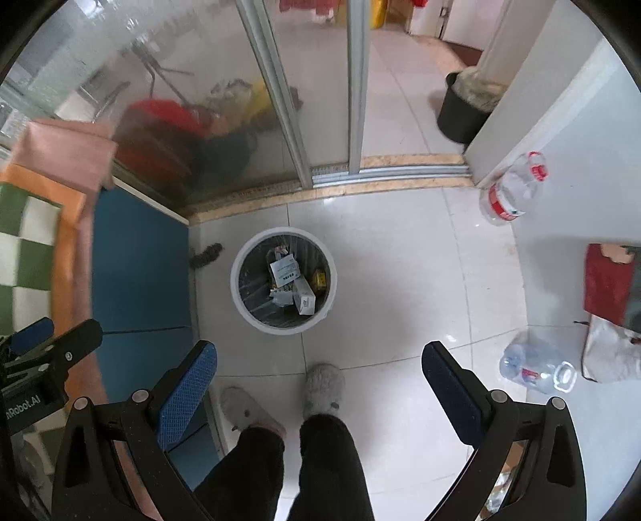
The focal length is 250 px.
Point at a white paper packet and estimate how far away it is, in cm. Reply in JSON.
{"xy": [284, 269], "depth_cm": 64.7}
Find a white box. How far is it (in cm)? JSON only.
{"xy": [304, 296], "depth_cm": 55.6}
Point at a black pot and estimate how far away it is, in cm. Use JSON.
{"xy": [460, 108], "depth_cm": 64.0}
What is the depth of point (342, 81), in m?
0.43
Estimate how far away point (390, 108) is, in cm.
87.6
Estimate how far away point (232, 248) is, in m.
0.84
